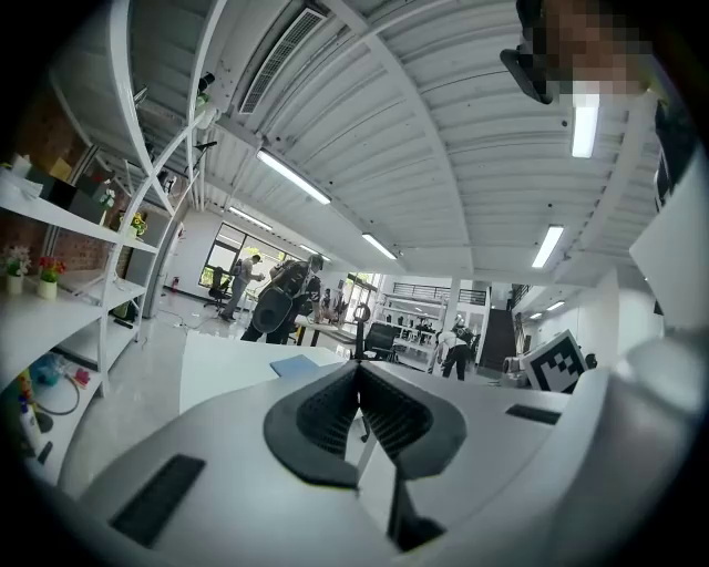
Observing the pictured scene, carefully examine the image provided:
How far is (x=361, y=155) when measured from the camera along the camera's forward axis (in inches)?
71.73

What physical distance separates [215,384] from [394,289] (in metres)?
4.654

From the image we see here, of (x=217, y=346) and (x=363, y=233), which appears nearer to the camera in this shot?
(x=217, y=346)

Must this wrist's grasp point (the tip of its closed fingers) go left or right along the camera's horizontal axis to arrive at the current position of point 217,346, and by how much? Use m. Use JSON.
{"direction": "left", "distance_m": 0.561}

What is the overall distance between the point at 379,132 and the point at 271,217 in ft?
10.598

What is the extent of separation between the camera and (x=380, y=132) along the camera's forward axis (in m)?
1.448

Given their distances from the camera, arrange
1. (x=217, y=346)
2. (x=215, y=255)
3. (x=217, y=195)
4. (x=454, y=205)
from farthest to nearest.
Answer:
(x=215, y=255), (x=217, y=195), (x=454, y=205), (x=217, y=346)

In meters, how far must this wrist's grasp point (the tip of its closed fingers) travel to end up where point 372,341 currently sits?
2.727

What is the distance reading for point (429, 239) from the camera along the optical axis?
3.278 meters

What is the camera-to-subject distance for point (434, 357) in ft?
11.629

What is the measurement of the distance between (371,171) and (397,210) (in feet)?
2.922

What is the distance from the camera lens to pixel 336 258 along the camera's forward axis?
4.626m

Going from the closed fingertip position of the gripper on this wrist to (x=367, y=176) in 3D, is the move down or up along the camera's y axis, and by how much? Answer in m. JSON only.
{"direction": "up", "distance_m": 1.538}

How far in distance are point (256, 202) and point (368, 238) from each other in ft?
9.167

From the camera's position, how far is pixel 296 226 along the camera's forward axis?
162.16 inches

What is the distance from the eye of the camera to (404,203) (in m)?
2.482

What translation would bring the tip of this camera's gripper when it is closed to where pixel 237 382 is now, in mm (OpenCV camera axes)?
(-343, 238, 267)

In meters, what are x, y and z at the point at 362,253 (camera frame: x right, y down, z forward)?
(0.207, -0.756, 4.492)

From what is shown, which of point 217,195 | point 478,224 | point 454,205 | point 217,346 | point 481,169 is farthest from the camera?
point 217,195

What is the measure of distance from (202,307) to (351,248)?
4199 mm

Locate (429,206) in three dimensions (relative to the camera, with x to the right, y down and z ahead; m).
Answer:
(1.159, -1.166, 2.371)

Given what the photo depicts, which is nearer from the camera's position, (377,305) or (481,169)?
(481,169)

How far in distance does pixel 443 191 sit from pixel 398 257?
2.016 metres

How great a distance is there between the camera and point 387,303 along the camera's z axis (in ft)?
14.178

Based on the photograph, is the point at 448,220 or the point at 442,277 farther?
the point at 442,277

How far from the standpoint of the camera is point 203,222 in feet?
12.031

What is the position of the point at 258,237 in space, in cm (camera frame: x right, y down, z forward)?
(-278.8, -125.4, 437.3)
